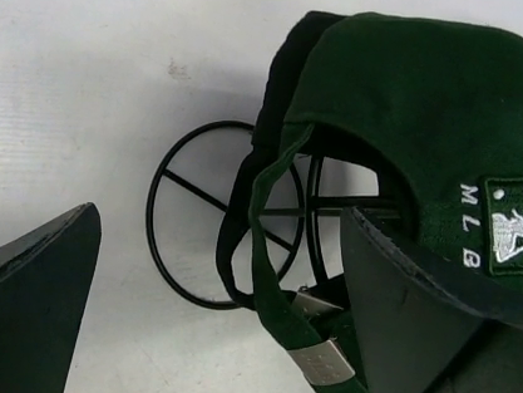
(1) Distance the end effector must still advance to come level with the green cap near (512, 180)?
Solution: around 1.4 centimeters
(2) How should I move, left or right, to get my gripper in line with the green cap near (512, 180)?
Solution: right
